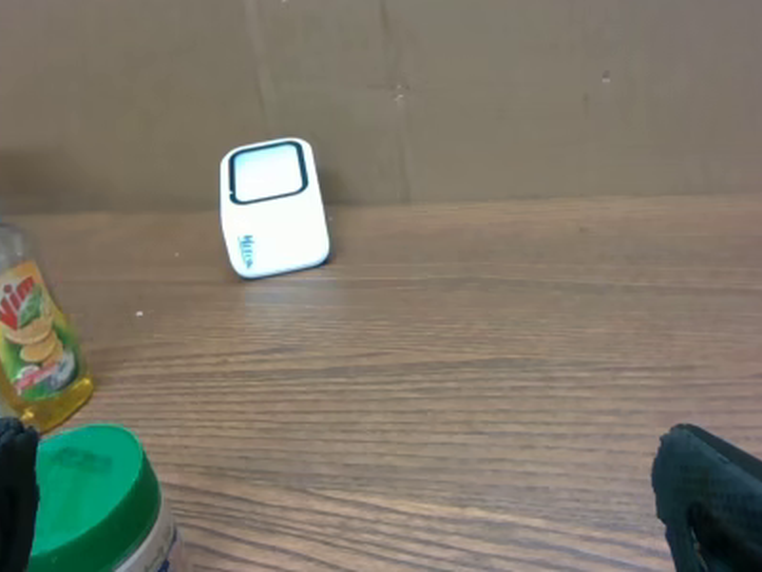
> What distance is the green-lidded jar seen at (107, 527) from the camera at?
22.6 centimeters or so.
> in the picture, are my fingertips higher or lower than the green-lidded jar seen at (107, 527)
The fingertips are higher in the picture.
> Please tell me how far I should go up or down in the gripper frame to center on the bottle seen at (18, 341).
Go 15.3 centimeters down.
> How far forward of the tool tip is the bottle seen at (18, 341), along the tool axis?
Something like 24.6 centimeters.
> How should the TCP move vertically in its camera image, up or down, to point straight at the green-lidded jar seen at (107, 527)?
Down, in its own frame.
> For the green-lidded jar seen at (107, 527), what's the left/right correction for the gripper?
Looks like 9.4 centimeters left.
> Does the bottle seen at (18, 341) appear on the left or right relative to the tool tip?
It's left for the bottle seen at (18, 341).
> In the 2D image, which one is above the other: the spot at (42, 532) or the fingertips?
The fingertips appear above the spot at (42, 532) in the 2D image.
